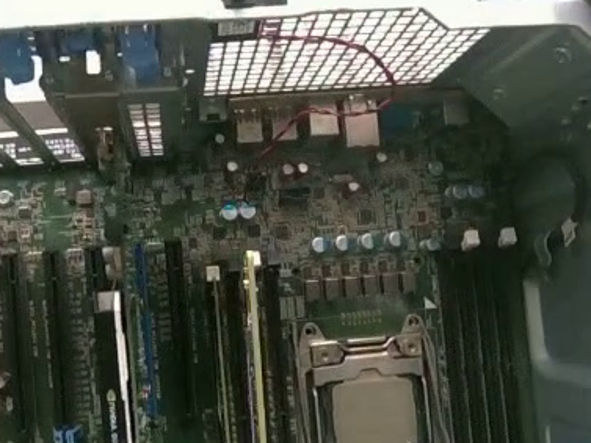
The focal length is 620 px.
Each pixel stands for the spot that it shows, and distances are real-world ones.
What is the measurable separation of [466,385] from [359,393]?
61mm

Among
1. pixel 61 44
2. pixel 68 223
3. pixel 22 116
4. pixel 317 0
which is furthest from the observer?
pixel 68 223

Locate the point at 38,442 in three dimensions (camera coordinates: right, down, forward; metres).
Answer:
(-0.129, 0.111, 0.294)

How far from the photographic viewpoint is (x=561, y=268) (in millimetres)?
327

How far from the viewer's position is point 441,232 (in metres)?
0.347

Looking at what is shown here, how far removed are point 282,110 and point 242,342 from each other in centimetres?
12.0

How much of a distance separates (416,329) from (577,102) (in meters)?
0.135

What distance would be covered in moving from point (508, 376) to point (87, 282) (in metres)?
0.229

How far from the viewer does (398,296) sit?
0.339m

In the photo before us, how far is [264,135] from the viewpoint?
0.326m

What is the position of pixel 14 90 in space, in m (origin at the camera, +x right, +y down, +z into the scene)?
(-0.099, -0.047, 0.214)

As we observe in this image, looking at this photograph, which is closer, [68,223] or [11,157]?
[11,157]

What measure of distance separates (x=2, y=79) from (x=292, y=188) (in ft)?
0.514

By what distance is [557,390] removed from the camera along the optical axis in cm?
32.8

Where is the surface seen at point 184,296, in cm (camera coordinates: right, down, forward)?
(-5.7, 3.8, 31.2)

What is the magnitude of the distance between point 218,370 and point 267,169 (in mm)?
108

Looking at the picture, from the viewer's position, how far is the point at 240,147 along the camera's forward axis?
32.4 cm

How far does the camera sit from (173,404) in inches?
12.16

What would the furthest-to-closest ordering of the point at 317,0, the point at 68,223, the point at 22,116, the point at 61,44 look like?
the point at 68,223 > the point at 22,116 > the point at 61,44 > the point at 317,0

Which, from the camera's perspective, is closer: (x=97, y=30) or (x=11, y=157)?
(x=97, y=30)

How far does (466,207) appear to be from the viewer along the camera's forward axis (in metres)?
0.352

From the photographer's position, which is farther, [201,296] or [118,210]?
[201,296]

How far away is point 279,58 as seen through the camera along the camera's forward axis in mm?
261
